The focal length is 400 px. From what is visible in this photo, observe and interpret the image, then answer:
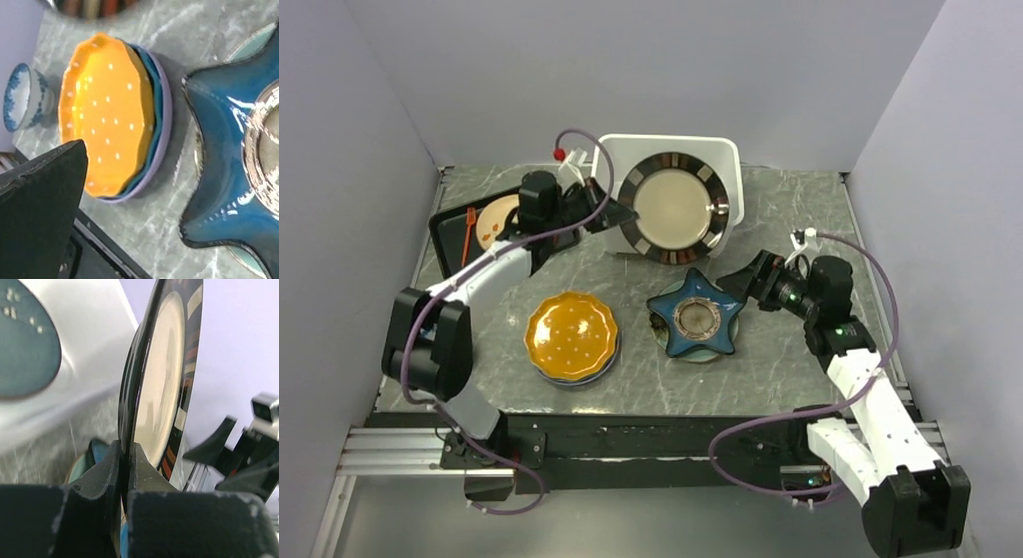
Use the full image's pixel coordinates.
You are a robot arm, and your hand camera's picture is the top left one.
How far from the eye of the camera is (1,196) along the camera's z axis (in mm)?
101

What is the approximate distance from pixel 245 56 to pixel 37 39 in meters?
0.635

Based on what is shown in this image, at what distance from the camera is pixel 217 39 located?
1.354 ft

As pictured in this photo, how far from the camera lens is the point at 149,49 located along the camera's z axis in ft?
1.679

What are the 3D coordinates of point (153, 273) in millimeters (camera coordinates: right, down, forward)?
(17, 149, 460)

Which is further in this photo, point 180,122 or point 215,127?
point 180,122

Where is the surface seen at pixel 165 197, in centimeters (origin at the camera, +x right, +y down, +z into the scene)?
(3.1, 6.5, 45.5)

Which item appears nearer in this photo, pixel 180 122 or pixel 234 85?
pixel 234 85

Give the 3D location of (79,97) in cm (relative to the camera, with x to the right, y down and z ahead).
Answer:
(-7.9, -5.7, 55.2)

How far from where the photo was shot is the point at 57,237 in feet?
0.434

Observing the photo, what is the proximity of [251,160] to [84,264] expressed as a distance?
1.134 feet

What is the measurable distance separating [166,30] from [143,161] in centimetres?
17.0

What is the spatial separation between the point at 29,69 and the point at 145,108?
33.2 cm

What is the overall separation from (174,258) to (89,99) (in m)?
0.227

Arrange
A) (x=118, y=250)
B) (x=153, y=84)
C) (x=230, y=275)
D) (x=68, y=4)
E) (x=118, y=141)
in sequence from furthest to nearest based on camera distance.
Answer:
(x=118, y=250), (x=118, y=141), (x=153, y=84), (x=230, y=275), (x=68, y=4)

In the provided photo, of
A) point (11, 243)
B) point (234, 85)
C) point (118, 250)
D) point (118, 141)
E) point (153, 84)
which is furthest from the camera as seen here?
point (118, 250)

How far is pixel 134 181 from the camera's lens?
450 millimetres

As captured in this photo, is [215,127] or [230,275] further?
[230,275]

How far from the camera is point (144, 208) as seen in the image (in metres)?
0.485

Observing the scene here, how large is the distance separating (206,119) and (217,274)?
6.22 inches

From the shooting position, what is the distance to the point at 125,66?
0.457 meters

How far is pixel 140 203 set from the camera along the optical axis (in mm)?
492

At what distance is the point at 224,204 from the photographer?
0.317m
